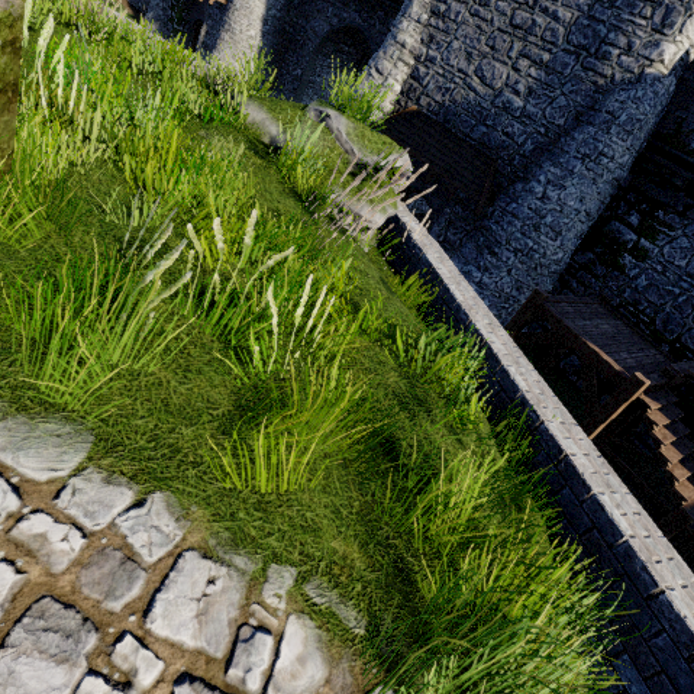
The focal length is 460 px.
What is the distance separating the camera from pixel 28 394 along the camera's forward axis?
2.35 metres

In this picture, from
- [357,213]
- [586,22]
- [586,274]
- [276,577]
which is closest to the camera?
[276,577]

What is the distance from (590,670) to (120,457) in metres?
2.74

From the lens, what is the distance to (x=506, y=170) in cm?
1523

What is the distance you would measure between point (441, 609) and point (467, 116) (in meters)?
16.9

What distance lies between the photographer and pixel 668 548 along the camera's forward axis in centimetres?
381

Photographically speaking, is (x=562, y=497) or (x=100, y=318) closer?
(x=100, y=318)

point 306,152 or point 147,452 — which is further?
point 306,152

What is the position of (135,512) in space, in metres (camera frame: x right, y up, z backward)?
(-0.95, -0.73, -2.19)

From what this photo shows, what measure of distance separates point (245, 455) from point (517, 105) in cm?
1597

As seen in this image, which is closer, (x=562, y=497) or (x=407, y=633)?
(x=407, y=633)

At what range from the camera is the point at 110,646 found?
1.81 meters

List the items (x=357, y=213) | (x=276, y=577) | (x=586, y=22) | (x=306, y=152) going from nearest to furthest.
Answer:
(x=276, y=577)
(x=306, y=152)
(x=357, y=213)
(x=586, y=22)

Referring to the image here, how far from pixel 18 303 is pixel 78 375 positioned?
0.75 meters

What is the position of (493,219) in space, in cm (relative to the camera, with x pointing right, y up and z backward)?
(501, 440, -1541)

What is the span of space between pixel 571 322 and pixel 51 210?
11.2m

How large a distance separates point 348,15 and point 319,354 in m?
25.5

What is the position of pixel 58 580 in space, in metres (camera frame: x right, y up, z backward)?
(-1.10, -0.88, -1.89)

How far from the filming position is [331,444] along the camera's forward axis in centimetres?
303

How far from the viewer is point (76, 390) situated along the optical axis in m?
2.39

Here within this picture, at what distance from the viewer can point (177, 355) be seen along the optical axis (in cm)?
297

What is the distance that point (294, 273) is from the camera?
391 centimetres

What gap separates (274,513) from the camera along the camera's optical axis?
248 centimetres
